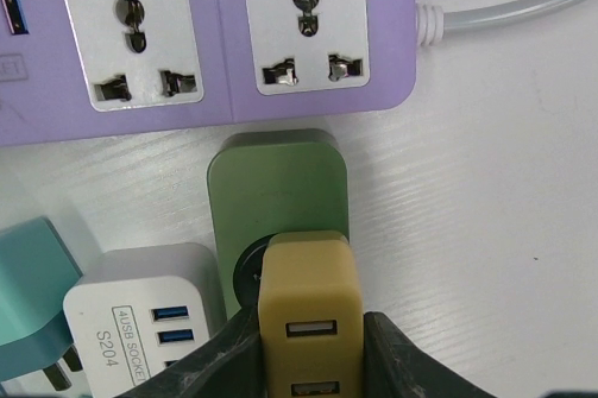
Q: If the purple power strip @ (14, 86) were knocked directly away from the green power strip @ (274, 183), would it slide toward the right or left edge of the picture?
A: left
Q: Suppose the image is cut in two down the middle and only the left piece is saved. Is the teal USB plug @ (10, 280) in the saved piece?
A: yes
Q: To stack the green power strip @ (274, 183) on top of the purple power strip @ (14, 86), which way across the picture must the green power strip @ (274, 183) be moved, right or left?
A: left
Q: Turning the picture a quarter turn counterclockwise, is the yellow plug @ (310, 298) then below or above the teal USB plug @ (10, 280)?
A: above
